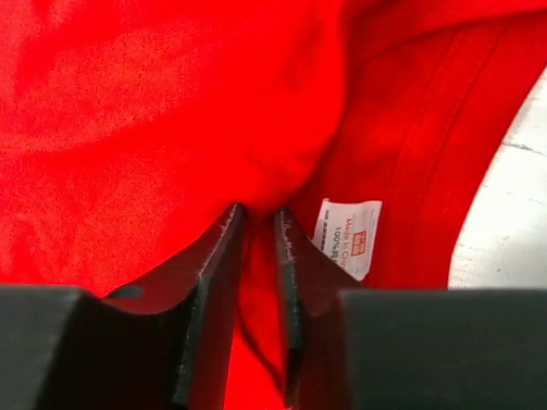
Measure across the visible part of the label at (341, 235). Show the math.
True size: about 2.0 cm
Endpoints: (315, 231), (374, 241)
Size in the image = sqrt((374 - 315)^2 + (241 - 231)^2) = 60 px
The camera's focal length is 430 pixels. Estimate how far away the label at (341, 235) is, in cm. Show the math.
Distance = focal length * true size / size in the image = 430 * 2.0 / 60 = 14.3 cm
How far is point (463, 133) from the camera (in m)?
0.12
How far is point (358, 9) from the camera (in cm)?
11.7
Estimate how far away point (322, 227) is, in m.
0.13
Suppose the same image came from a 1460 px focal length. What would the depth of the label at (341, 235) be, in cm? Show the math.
Distance = focal length * true size / size in the image = 1460 * 2.0 / 60 = 48.7 cm
